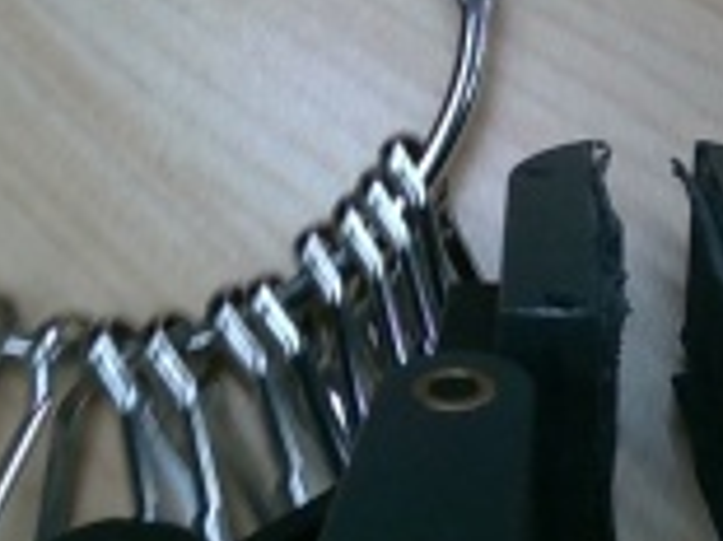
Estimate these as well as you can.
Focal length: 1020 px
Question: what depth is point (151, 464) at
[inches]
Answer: 4.6 in.

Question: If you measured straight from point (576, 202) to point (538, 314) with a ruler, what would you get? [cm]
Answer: 1.6 cm.

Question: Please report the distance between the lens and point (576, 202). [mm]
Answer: 86 mm.

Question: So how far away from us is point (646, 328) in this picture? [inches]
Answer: 3.6 in.

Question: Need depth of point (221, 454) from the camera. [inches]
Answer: 4.4 in.

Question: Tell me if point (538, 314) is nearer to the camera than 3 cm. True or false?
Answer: False.

